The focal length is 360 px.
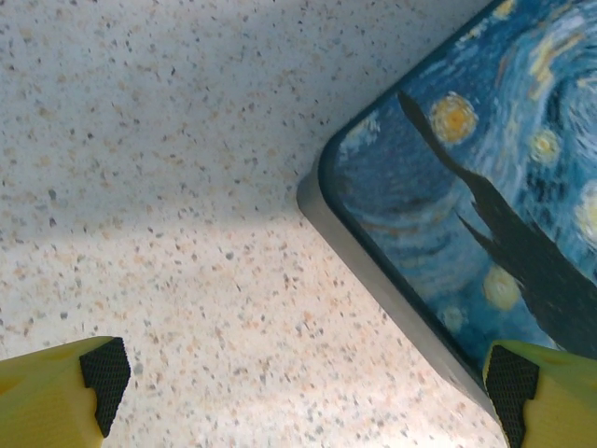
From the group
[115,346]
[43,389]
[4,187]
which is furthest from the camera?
[4,187]

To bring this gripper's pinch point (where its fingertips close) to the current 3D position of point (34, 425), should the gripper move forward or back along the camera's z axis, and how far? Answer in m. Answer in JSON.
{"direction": "back", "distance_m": 0.029}

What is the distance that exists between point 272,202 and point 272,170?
0.047ft

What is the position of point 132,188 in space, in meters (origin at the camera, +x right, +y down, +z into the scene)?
(-0.072, -0.015, 0.158)

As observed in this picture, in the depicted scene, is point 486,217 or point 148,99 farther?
point 148,99

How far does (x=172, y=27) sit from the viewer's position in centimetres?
16.2

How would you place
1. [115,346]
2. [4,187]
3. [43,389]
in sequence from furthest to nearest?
[4,187] → [115,346] → [43,389]

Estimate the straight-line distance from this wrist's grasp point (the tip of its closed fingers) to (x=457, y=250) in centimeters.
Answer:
5.4

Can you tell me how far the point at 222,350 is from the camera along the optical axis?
0.529 ft

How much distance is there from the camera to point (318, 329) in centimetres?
16.6

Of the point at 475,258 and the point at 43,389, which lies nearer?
the point at 43,389

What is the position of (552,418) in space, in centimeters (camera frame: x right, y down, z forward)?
(4.9, 3.8, 7.0)

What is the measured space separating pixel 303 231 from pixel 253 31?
0.311 feet

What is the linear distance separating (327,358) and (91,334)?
0.104m

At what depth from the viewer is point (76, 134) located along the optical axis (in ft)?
0.511

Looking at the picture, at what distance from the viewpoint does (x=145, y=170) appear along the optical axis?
0.521 ft

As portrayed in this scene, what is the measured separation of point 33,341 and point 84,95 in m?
0.107

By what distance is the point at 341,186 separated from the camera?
0.106m

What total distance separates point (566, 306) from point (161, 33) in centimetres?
18.7

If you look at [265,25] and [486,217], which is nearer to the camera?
[486,217]

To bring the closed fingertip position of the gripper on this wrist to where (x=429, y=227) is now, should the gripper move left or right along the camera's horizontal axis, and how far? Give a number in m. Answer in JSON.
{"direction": "right", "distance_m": 0.037}

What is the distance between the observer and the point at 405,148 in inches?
4.23

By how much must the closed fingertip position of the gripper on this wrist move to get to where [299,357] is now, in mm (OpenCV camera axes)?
(-1, 27, 72)

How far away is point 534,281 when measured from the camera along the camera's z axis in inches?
4.18

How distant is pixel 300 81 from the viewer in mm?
168

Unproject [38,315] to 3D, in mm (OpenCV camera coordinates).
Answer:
(-110, 39, 153)

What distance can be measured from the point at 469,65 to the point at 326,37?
0.264ft
